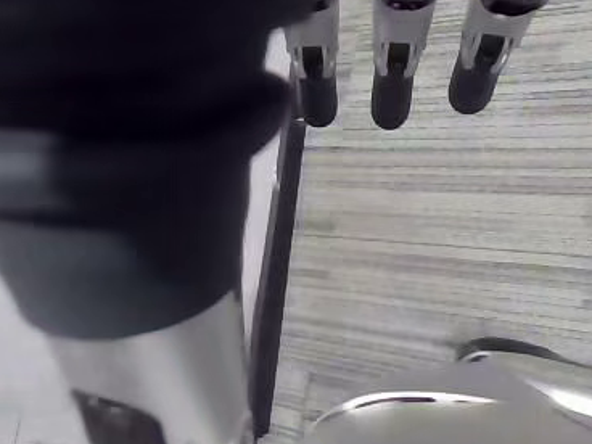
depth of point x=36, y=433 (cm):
41
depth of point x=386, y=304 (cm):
63
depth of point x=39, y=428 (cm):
41
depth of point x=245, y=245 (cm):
65
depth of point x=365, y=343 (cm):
63
